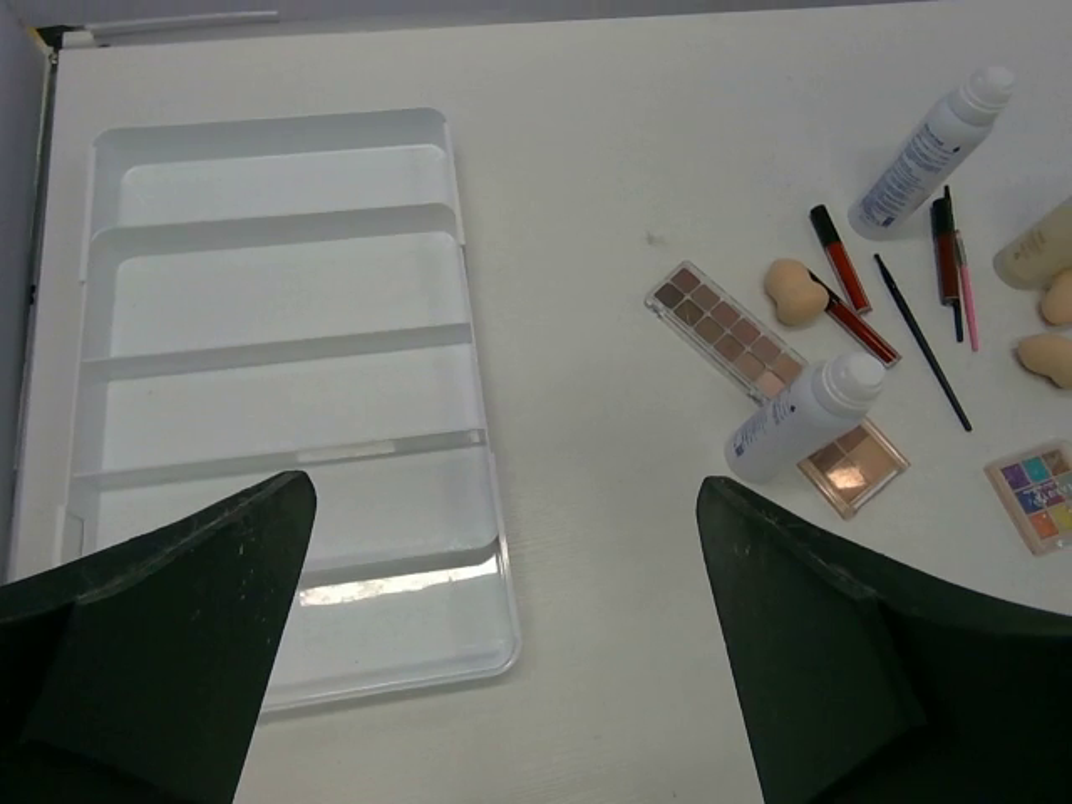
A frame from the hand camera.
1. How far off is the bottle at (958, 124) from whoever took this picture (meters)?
0.442 m
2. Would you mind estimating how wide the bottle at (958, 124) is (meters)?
0.039 m
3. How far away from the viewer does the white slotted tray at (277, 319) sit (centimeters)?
48.4 cm
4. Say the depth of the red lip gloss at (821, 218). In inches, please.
21.5 in
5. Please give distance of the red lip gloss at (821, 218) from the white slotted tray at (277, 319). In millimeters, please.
447 mm
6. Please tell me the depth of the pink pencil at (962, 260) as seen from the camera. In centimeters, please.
55.0 cm
